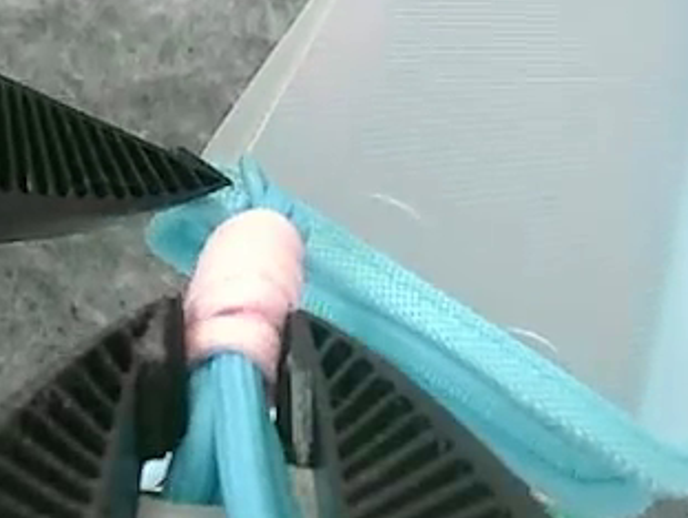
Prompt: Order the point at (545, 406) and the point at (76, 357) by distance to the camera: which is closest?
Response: The point at (76, 357) is nearer the lens.

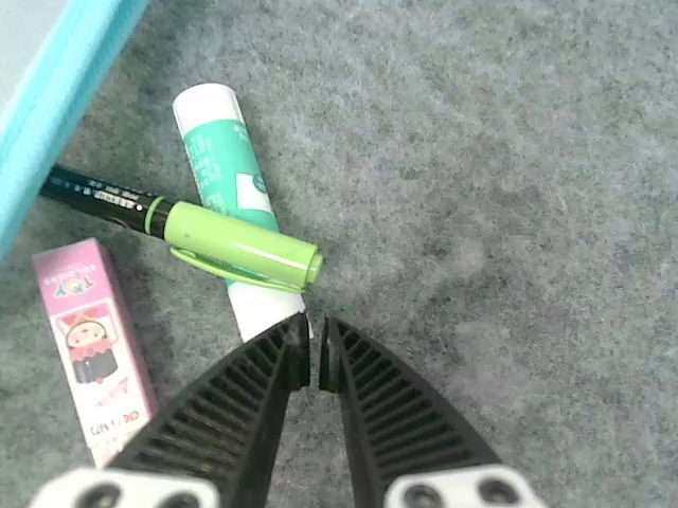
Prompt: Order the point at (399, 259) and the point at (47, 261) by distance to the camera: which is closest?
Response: The point at (47, 261) is nearer the lens.

